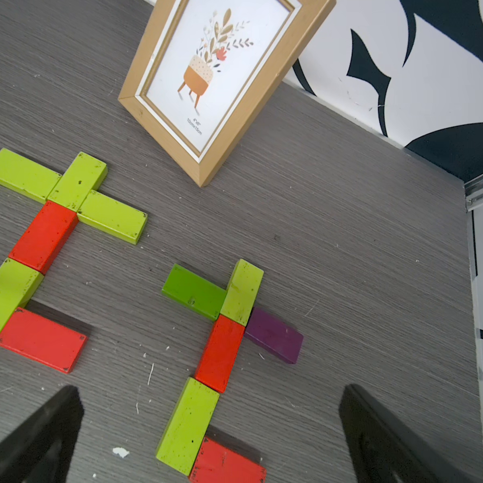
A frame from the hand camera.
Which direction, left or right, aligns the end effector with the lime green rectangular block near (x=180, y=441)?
left
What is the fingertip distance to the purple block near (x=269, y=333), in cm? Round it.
18
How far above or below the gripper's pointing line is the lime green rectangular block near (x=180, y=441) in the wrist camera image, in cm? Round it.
down by 14
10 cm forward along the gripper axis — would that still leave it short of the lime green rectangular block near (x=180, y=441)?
no
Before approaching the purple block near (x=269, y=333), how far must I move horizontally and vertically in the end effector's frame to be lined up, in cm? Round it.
right by 5, then down by 10
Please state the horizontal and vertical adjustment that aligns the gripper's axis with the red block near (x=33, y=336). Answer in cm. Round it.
left by 15, then down by 7
